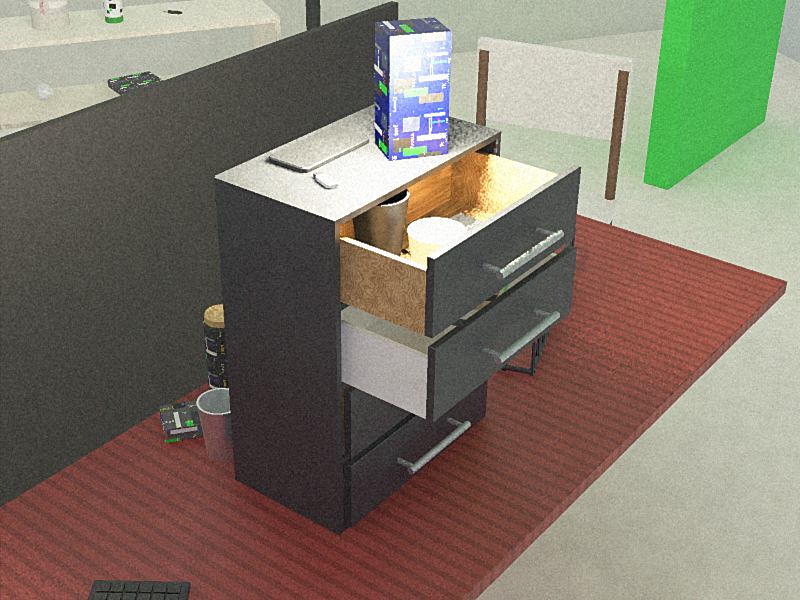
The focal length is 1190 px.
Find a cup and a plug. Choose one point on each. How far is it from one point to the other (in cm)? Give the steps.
Cup: at (216, 423), depth ~ 180.3 cm
Plug: at (325, 180), depth ~ 154.3 cm
Difference across the image ~ 38.8 cm
Depth difference = 180.3 - 154.3 = 26.0 cm
Distance = sqrt(difference across the image**2 + depth difference**2) = sqrt(38.8**2 + 26.0**2) = 46.7 cm
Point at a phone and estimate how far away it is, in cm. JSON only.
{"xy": [319, 149], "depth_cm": 162.9}
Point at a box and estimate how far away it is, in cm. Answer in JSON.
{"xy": [180, 421], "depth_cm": 189.8}
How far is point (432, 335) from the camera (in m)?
1.453
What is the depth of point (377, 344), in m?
1.522
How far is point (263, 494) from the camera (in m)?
1.784
